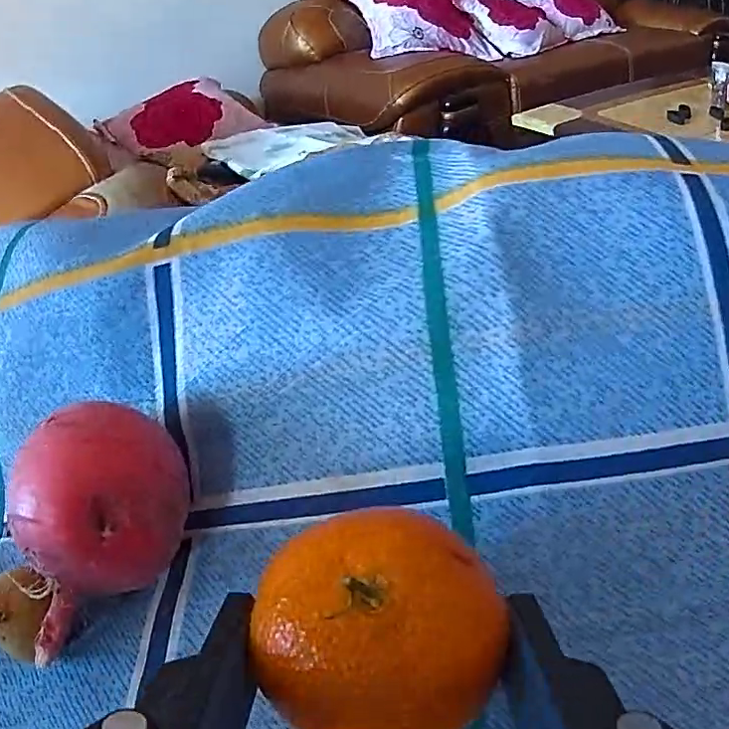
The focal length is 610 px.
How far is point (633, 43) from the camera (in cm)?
197.4
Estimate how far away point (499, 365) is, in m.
0.148
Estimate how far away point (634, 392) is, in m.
0.142
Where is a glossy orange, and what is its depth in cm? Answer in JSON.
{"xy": [377, 638], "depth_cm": 9.2}
